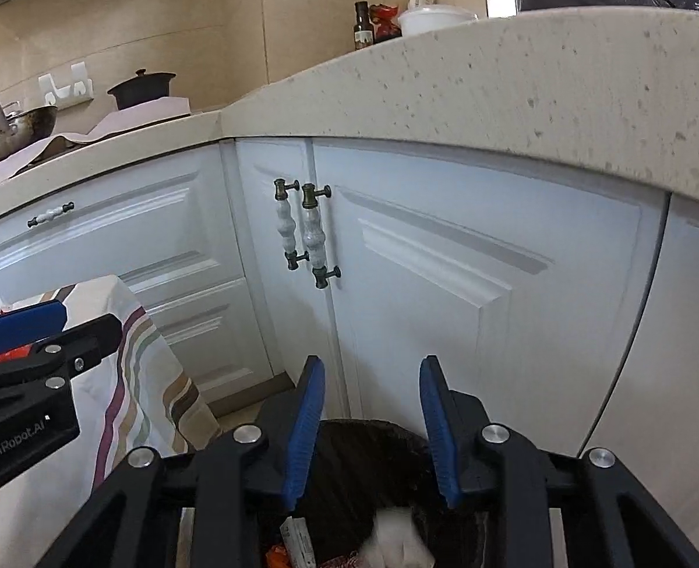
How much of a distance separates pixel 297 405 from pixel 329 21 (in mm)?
921

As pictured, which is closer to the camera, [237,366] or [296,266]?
[296,266]

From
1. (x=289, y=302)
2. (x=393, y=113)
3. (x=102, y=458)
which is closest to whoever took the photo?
(x=393, y=113)

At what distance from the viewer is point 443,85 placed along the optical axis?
0.145 metres

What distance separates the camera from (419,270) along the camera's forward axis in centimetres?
27.0

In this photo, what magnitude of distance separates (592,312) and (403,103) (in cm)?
14.6

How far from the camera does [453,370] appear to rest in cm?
27.1

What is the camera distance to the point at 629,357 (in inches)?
5.17

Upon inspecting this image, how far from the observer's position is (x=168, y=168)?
0.633m

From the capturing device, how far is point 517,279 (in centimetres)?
18.7

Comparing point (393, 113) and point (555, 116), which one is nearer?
point (555, 116)

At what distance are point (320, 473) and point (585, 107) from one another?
1.343 feet

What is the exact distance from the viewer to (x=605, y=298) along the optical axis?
138 mm

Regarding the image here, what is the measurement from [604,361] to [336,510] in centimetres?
34.9

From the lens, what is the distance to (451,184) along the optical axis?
0.207 metres

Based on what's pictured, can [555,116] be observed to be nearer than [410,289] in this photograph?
Yes

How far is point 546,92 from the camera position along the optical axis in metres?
0.102

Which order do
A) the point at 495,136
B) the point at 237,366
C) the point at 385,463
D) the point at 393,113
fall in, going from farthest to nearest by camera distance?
1. the point at 237,366
2. the point at 385,463
3. the point at 393,113
4. the point at 495,136

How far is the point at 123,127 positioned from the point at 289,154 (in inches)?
19.71

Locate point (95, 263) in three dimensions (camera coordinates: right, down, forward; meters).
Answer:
(-0.536, -0.040, 0.618)

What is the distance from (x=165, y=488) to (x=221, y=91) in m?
1.308

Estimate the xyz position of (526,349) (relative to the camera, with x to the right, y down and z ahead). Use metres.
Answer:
(0.106, 0.040, 0.195)

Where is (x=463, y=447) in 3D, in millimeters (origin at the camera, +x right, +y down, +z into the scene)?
(26, 38, 75)
